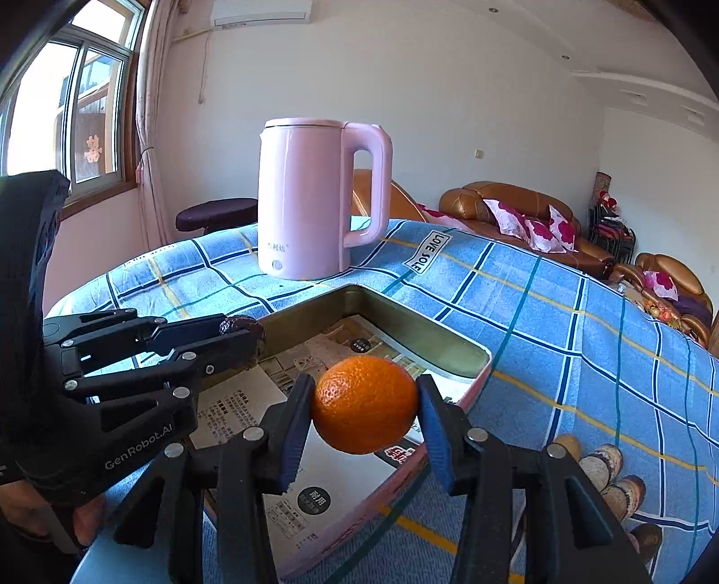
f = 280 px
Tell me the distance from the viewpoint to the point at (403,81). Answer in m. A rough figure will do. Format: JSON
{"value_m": 1.7}
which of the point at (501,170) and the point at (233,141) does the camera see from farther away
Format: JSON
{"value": "point at (501,170)"}
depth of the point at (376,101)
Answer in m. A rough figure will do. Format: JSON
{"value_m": 1.8}
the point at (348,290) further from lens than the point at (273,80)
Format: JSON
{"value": false}
